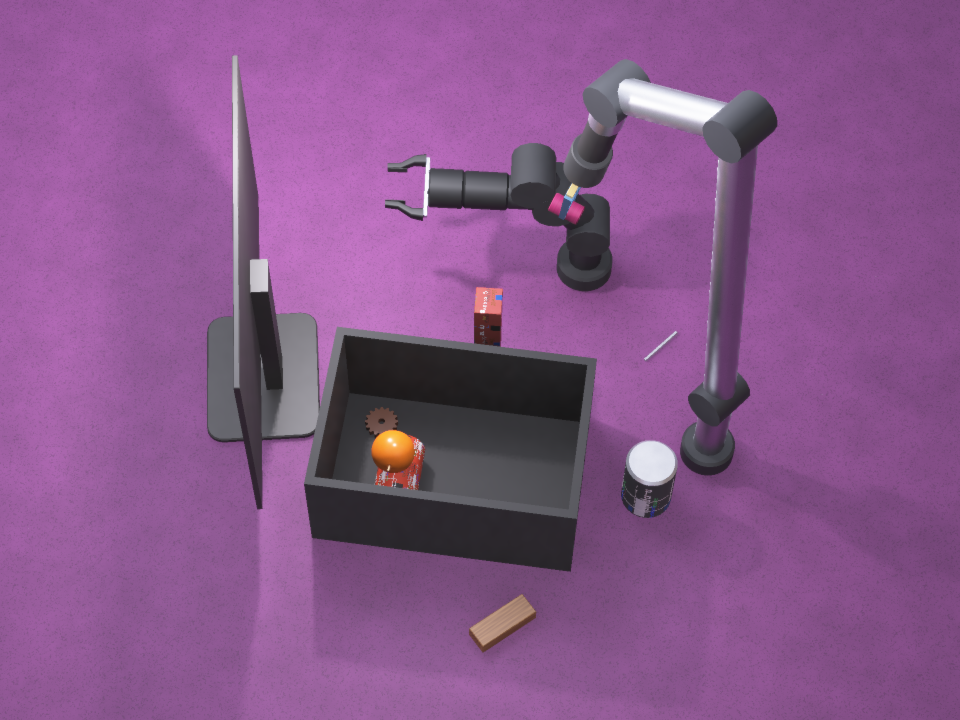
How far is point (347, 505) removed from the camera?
2.74 meters

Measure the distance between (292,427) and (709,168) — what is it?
824 mm

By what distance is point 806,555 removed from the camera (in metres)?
2.84

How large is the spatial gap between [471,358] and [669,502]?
1.181ft

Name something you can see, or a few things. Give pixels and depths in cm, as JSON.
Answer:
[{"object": "gear", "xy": [381, 417], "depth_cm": 293.9}, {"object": "block", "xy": [502, 623], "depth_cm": 275.5}]

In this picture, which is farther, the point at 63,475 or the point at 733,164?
the point at 63,475

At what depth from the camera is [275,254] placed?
3.11 meters

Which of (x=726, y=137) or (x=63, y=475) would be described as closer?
(x=726, y=137)

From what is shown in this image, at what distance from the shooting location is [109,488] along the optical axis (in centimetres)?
288.8

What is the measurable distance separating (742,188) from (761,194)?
2.684ft

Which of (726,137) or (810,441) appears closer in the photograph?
(726,137)

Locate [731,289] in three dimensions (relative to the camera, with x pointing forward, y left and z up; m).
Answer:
(2.538, -0.327, 0.092)

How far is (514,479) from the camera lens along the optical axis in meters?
2.90

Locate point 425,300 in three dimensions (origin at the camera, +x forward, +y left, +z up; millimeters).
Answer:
(3065, 85, 93)

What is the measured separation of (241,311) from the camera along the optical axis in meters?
2.58

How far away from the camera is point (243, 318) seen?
260.3 centimetres

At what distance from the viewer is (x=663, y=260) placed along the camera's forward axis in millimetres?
3108

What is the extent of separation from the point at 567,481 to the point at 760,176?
654mm
